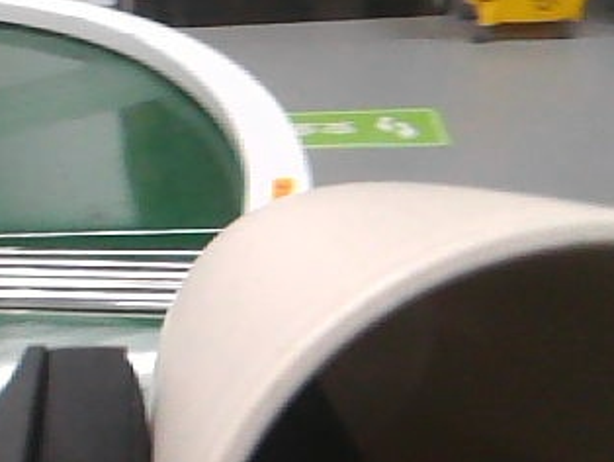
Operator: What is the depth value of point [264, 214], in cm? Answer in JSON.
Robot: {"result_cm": 16.0}
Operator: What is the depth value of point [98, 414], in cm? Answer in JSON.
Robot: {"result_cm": 10.5}
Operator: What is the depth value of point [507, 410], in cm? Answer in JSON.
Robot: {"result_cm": 16.1}
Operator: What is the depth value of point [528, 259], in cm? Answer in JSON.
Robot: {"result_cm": 15.2}
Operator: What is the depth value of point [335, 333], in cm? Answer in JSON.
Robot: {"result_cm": 8.8}
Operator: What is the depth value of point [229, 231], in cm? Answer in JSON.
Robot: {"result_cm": 16.9}
